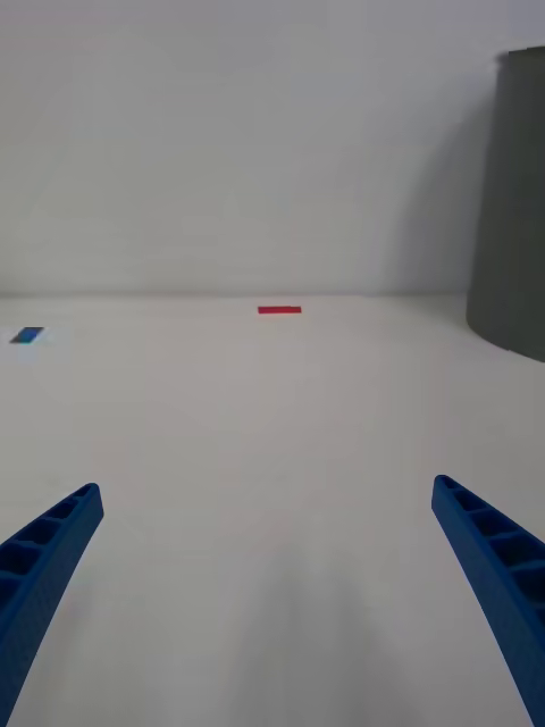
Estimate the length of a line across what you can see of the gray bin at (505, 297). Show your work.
True span ≈ 23.7 cm
Edge pixels: (505, 53), (505, 348)
Span in pixels = 348 - 53 = 295 px
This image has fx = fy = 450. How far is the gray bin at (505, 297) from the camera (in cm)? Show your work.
Distance = focal length × true span / span in pixels = 450 × 23.7 / 295 = 36.2 cm
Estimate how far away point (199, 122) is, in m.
0.42
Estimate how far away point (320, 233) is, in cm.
47.7
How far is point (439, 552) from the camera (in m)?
0.22
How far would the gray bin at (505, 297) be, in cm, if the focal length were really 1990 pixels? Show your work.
Distance = focal length × true span / span in pixels = 1990 × 23.7 / 295 = 159.9 cm
